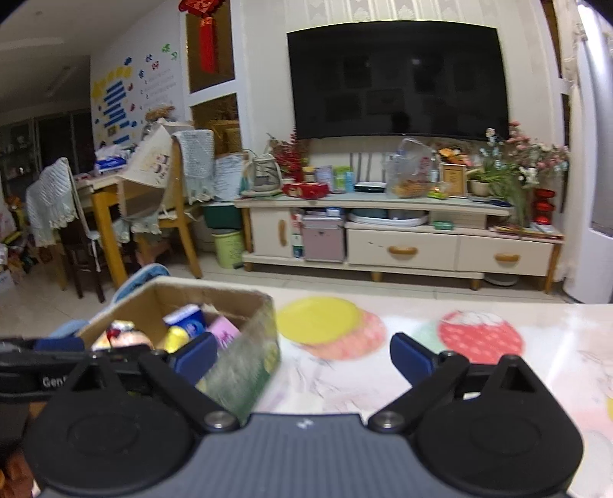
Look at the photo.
Tell me if the spot at pixel (244, 185) is nearer to the camera than 4000 millimetres. Answer yes or no. -> Yes
Tell me if the spot at pixel (434, 63) is nearer to the camera than 600 millimetres. Answer yes or no. -> No
Tell me if the pastel-patterned worktop at (345, 380) is nearer to the camera than 180 millimetres. Answer yes or no. -> No
Tell me if the spot at pixel (242, 217) is nearer to the camera than 3000 millimetres. Answer yes or no. -> Yes
Tell me if the spot at pixel (157, 193) is nearer to the camera than 3000 millimetres. Answer yes or no. -> Yes
